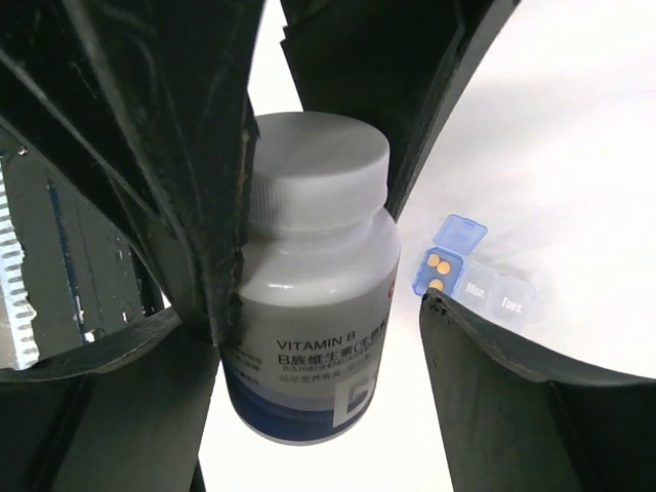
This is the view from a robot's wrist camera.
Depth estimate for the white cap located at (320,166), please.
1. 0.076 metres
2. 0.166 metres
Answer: 1
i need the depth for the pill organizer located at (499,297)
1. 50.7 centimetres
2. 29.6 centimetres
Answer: 2
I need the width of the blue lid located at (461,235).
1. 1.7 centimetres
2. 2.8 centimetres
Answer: 2
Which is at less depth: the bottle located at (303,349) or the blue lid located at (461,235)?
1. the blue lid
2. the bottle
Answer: 2
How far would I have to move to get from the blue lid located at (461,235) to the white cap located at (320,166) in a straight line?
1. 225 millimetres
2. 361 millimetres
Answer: 1
